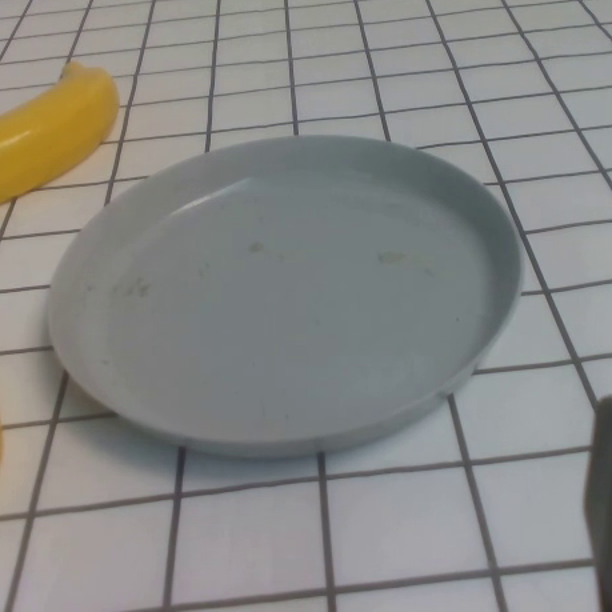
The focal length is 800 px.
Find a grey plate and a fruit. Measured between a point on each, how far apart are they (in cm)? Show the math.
Grey plate: pixel (283, 298), depth ~ 32.9 cm
Fruit: pixel (10, 155), depth ~ 38.3 cm
Gap in the image plane ~ 14.9 cm
Depth gap = 38.3 - 32.9 = 5.4 cm
Straight-line distance = sqrt(gap in the image plane**2 + depth gap**2) = sqrt(14.9**2 + 5.4**2) = 15.8 cm
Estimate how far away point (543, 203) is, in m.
0.367
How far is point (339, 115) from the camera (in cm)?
43.8
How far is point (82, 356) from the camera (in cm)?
30.4
